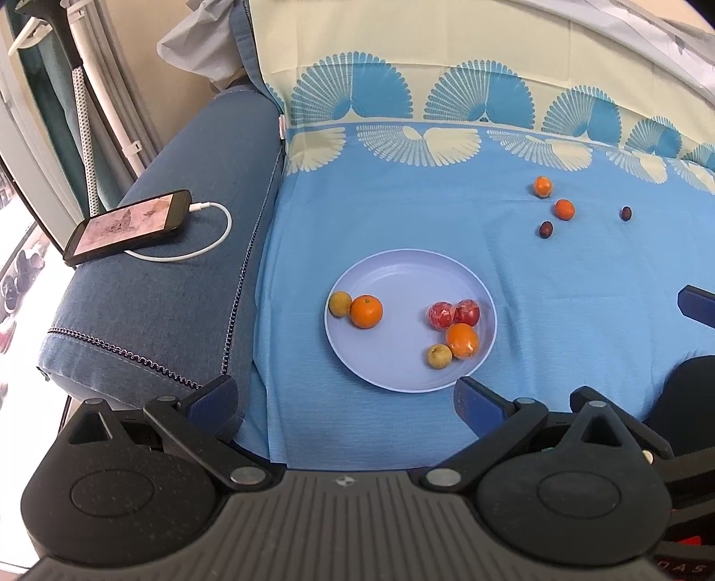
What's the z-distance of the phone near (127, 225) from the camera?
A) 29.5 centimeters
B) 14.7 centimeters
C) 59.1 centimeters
A
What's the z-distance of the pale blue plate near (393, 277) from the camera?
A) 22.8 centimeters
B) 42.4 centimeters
B
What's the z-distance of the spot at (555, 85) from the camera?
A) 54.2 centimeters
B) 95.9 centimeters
A
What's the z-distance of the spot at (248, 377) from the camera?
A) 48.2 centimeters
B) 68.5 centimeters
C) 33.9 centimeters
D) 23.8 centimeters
C
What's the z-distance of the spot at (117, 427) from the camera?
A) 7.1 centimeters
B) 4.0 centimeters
A
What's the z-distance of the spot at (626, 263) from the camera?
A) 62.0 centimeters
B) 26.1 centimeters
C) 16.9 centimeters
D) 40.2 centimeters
D
